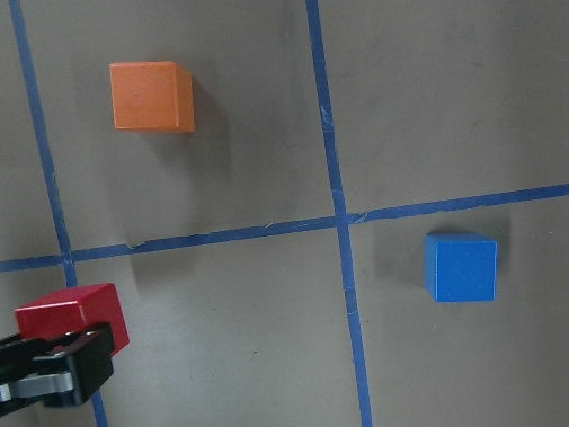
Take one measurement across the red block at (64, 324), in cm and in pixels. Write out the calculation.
Actual span ~ 7.3 cm
Edge pixels: (19, 330), (123, 317)
Span in the image = sqrt((123 - 19)**2 + (330 - 317)**2) = 105 px
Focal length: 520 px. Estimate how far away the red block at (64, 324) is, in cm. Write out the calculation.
Depth = focal length * actual span / span in the image = 520 * 7.3 / 105 = 36.2 cm
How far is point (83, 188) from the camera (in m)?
0.45
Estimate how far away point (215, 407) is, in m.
0.49
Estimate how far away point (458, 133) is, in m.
0.45
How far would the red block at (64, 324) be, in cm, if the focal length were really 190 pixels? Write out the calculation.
Depth = focal length * actual span / span in the image = 190 * 7.3 / 105 = 13.2 cm
